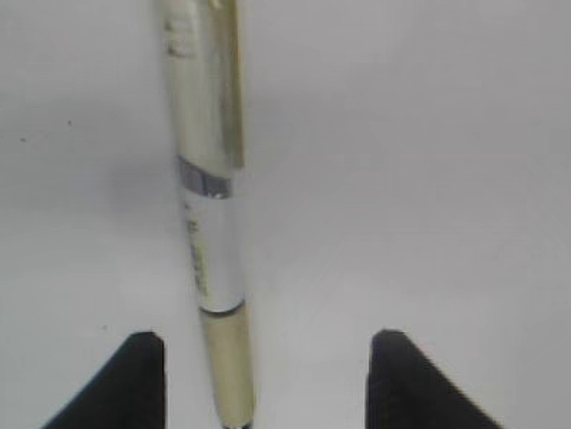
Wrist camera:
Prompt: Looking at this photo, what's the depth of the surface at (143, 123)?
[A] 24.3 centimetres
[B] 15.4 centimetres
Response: B

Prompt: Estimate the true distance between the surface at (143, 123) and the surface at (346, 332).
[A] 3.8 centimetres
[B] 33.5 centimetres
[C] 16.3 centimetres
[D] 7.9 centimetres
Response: D

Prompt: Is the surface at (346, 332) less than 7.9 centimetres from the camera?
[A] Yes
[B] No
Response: B

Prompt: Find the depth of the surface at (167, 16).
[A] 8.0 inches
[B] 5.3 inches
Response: B

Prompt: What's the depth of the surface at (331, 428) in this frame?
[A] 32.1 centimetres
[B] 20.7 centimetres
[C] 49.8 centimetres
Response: B

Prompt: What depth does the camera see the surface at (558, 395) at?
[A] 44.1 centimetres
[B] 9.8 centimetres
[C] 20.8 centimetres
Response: C

